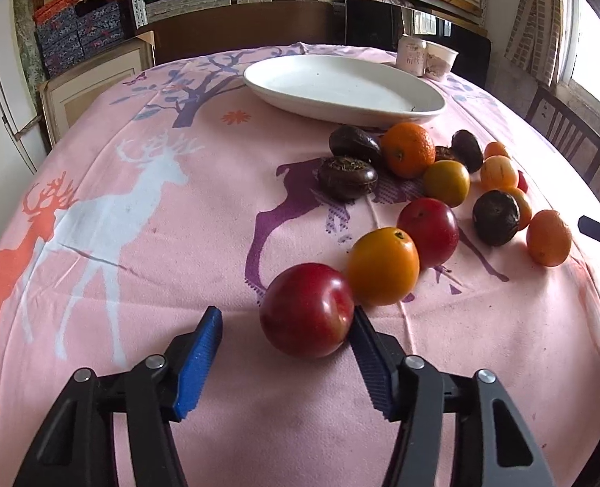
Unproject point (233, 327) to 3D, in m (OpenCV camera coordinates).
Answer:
(-0.032, 0.041, 0.120)

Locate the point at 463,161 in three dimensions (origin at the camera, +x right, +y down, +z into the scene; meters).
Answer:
(0.149, -0.073, 0.193)

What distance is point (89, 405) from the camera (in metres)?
0.044

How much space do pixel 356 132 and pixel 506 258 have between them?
14.7cm

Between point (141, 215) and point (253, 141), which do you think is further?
point (253, 141)

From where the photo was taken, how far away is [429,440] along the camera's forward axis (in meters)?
0.043

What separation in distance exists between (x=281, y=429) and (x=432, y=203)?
0.450 feet

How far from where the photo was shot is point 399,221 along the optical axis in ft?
0.463

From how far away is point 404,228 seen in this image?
0.135 meters

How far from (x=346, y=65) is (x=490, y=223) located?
346 millimetres

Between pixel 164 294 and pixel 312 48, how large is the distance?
62.5cm

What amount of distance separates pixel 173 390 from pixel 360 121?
234 millimetres

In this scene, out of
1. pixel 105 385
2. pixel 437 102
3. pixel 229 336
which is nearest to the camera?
pixel 105 385

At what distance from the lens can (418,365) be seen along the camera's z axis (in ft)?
0.235

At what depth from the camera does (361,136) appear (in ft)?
0.561

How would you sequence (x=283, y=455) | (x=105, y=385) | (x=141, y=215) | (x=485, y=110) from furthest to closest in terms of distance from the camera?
1. (x=485, y=110)
2. (x=141, y=215)
3. (x=283, y=455)
4. (x=105, y=385)

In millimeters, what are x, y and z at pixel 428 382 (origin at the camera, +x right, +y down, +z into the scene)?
(39, 41, 64)

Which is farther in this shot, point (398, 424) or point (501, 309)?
point (501, 309)

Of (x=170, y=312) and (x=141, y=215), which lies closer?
(x=170, y=312)

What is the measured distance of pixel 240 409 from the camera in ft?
0.312

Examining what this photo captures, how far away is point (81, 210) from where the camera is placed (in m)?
0.159

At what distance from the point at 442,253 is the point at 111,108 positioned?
0.478 meters

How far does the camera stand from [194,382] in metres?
0.076
